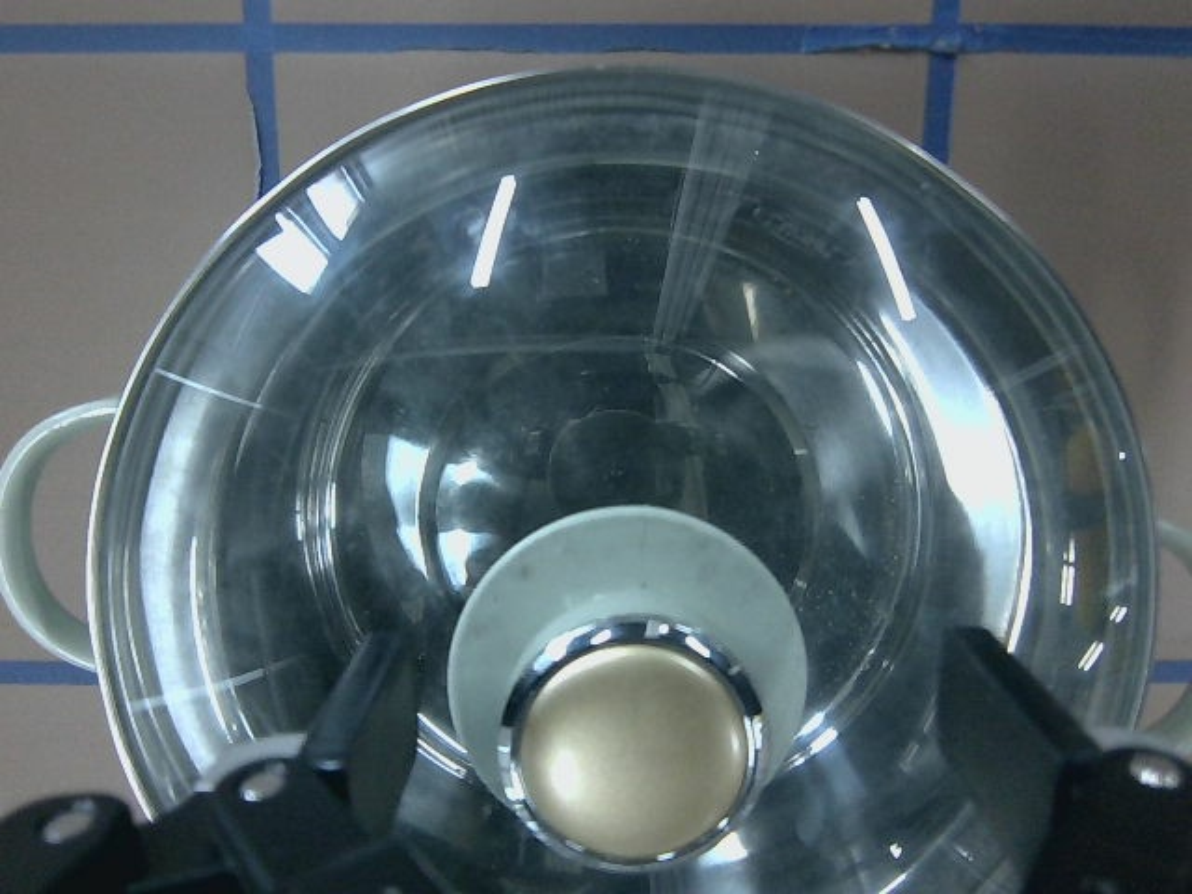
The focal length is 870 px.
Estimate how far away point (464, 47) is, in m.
0.30
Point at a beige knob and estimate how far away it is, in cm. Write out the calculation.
Position in the image: (636, 744)
Endpoints: (553, 832), (714, 671)
Span in the image = sqrt((714 - 553)**2 + (832 - 671)**2) = 228 px
Physical span ~ 3.7 cm
Depth = focal length * physical span / span in the image = 870 * 3.7 / 228 = 14.1 cm
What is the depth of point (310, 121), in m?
0.31
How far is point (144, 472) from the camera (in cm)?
19.2
